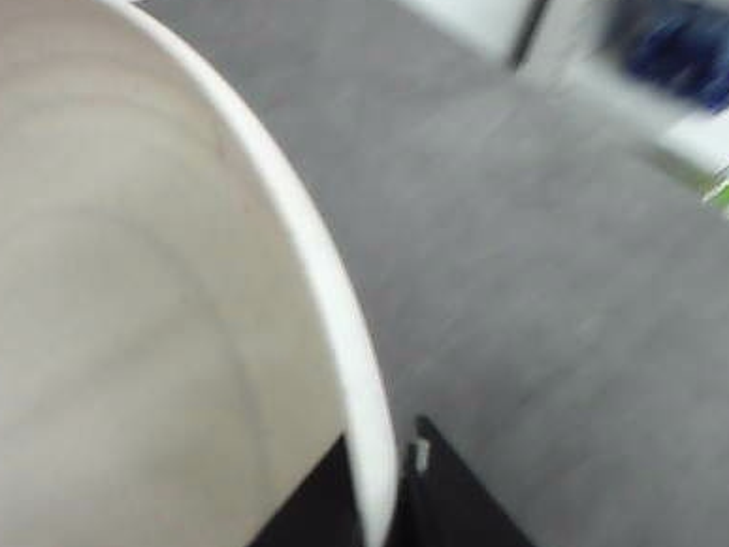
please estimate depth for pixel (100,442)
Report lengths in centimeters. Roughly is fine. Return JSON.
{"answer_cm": 17}

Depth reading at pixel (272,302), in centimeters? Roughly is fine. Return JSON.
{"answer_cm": 14}

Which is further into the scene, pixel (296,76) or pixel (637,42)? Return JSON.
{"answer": "pixel (637,42)"}

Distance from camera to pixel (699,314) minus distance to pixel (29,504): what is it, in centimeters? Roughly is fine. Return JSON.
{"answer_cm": 55}

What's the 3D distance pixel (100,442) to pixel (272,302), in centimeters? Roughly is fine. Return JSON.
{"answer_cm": 6}

